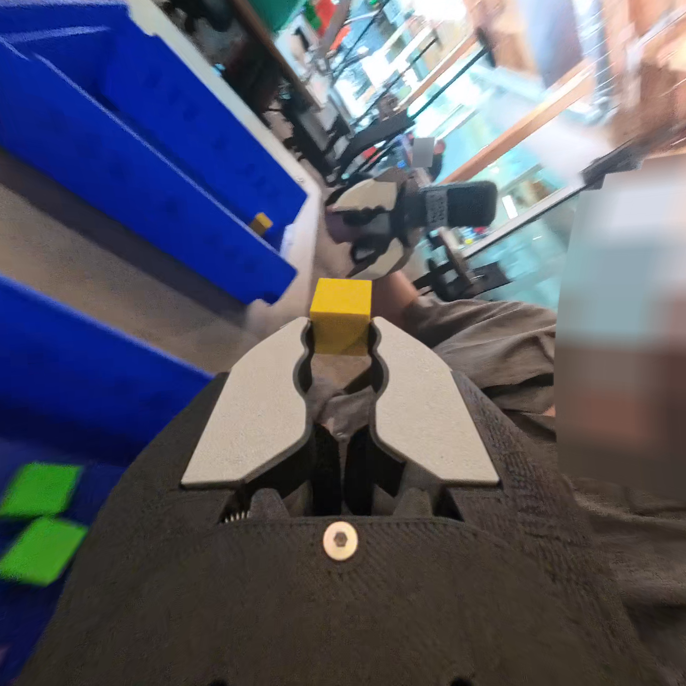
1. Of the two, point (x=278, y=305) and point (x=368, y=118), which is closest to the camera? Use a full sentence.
Of point (x=278, y=305) and point (x=368, y=118), nearest the camera position is point (x=278, y=305).
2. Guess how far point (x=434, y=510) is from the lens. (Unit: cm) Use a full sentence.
The distance between the lens and point (x=434, y=510) is 6.6cm.
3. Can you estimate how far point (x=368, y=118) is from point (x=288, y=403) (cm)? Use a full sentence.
The real-world distance between point (x=288, y=403) and point (x=368, y=118) is approximately 603.8cm.
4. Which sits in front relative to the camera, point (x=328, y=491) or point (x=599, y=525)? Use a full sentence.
Of point (x=328, y=491) and point (x=599, y=525), the camera is closer to point (x=599, y=525).
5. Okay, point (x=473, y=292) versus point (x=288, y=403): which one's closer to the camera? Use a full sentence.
Between point (x=288, y=403) and point (x=473, y=292), the nearer to the camera turns out to be point (x=288, y=403).
